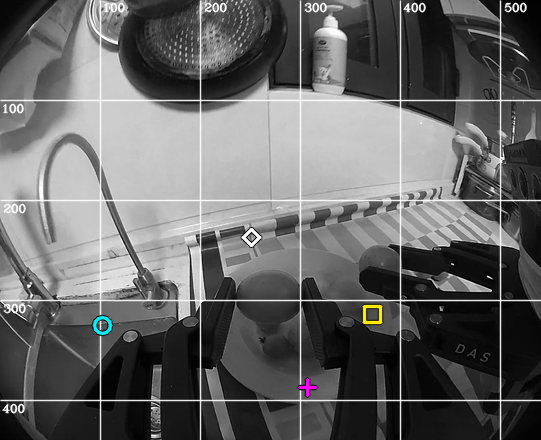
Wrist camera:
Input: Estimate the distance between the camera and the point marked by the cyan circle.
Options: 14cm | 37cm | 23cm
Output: 23cm
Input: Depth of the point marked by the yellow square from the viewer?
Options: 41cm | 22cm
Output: 22cm
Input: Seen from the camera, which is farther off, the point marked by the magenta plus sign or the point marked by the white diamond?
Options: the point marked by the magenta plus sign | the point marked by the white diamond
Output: the point marked by the white diamond
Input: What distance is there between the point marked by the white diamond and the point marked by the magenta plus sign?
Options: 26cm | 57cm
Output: 26cm
